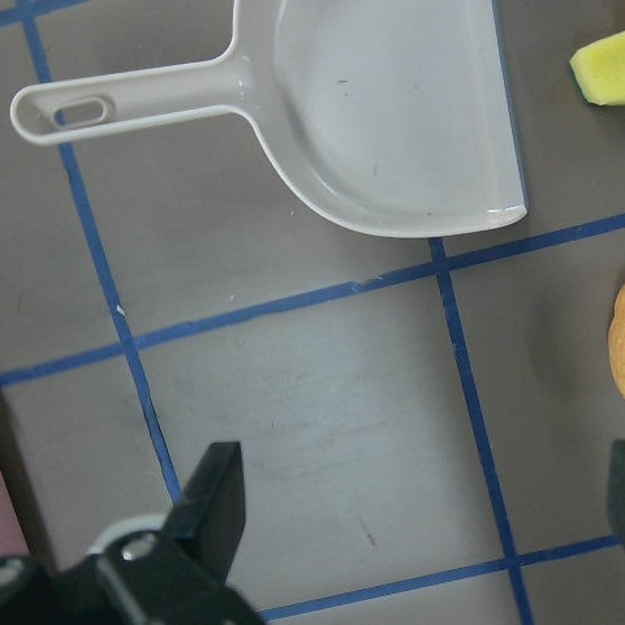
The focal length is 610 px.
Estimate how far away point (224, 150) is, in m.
0.426
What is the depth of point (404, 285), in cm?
43.9
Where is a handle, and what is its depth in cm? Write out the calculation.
Location: (51, 113)
Edge pixels: (12, 119), (250, 81)
Span in the image = √((250 − 12)² + (119 − 81)²) = 241 px
Real span ≈ 14.5 cm
Distance = focal length × real span / span in the image = 610 × 14.5 / 241 = 36.7 cm
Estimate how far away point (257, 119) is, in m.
0.409
